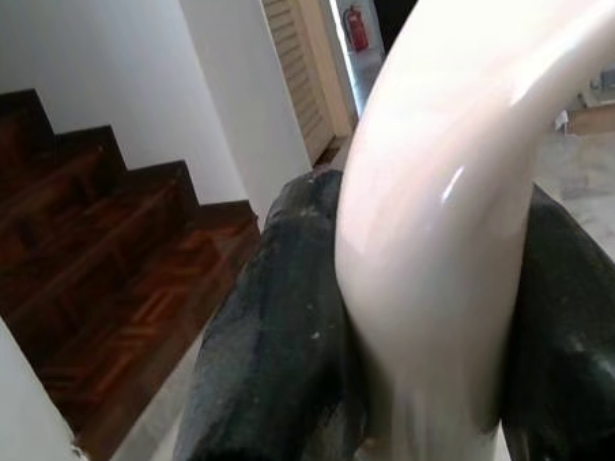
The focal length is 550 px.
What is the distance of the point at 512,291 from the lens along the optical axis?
0.201 ft

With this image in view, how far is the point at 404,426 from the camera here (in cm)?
6.7

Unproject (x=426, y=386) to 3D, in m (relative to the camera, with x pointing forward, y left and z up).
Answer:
(0.063, -0.014, -0.018)

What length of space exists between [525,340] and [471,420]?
14mm

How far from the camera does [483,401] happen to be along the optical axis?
0.068 metres

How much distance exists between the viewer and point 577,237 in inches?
2.69

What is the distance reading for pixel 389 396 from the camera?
6.4cm

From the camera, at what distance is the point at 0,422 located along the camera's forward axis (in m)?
0.909

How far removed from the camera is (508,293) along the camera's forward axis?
0.060 m

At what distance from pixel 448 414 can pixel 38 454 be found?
3.478ft

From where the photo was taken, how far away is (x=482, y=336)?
6.1cm

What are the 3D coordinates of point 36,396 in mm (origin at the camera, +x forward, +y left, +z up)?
(964, 449, -273)

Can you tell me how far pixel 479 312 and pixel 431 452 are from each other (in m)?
0.023

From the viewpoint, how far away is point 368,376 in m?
0.064

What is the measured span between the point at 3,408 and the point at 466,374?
1.017m

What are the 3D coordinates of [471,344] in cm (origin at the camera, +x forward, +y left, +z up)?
(6.0, -1.8, -1.3)
